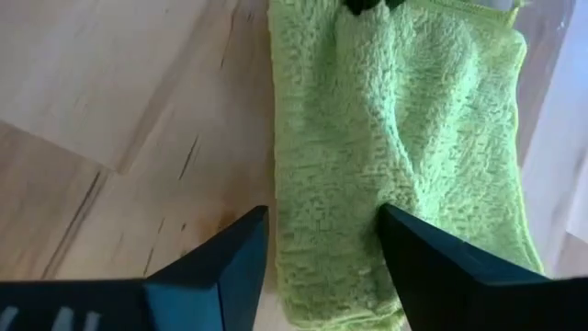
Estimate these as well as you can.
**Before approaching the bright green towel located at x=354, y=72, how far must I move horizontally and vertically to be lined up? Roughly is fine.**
1 centimeter right, 5 centimeters up.

